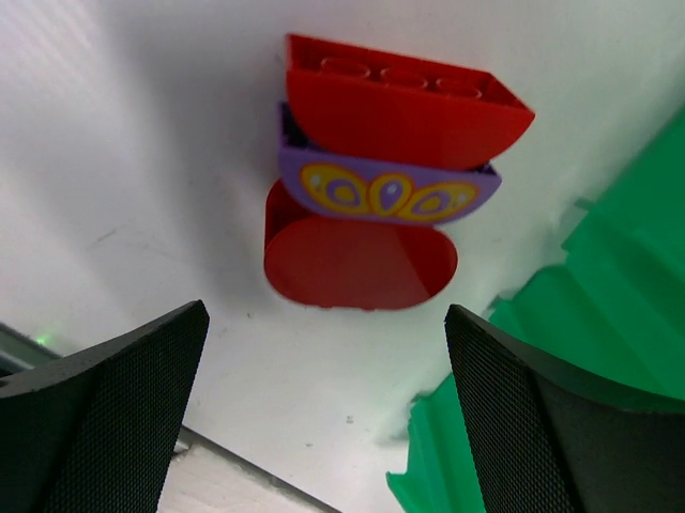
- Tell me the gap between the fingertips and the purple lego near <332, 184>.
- Roughly 5.5 centimeters.
